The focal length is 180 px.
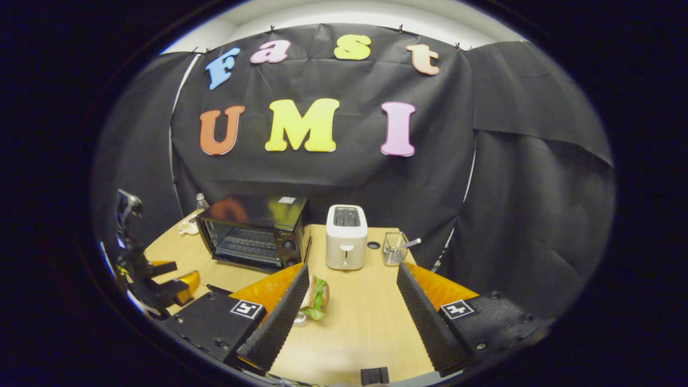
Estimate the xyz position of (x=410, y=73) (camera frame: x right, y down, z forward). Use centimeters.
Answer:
(33.5, -70.6, 65.0)

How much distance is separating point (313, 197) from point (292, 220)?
39.1 cm

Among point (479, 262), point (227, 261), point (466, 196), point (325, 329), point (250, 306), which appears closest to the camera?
point (250, 306)

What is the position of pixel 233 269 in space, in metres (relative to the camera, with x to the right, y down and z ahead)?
(-0.372, 0.286, 0.450)

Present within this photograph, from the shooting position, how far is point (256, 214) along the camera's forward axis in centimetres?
46.4

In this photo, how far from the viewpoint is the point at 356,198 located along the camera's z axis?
2.763 feet

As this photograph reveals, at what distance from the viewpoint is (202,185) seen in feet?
2.653

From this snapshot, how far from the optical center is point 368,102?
2.361ft

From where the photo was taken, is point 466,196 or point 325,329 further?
point 466,196

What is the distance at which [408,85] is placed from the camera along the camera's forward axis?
26.60 inches

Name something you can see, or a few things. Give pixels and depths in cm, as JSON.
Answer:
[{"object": "toaster", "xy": [346, 229], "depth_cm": 49.1}]

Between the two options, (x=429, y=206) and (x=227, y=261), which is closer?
(x=227, y=261)

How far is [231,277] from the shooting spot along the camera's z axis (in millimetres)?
414

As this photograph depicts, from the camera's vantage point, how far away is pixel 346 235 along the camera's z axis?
1.584 feet

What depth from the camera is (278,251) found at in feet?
1.436

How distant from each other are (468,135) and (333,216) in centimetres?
84.6

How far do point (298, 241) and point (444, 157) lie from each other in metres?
0.794

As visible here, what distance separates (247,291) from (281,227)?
35.3cm
